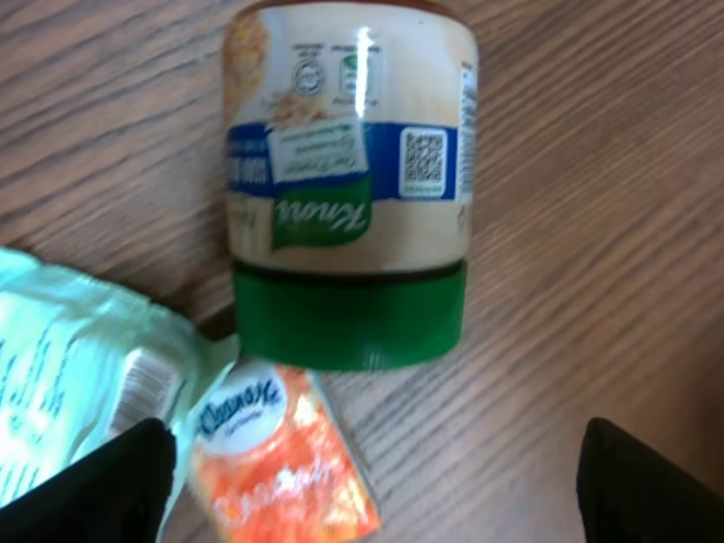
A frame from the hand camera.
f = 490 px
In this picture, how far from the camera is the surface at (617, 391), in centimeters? 22 cm, roughly.
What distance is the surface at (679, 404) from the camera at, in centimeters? It's roughly 23 cm from the lens.
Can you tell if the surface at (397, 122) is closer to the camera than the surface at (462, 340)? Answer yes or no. Yes.
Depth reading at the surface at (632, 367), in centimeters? Around 22 cm.
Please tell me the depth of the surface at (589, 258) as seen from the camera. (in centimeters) It's roughly 20 cm from the lens.
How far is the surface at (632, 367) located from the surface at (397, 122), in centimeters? Looks like 18 cm.
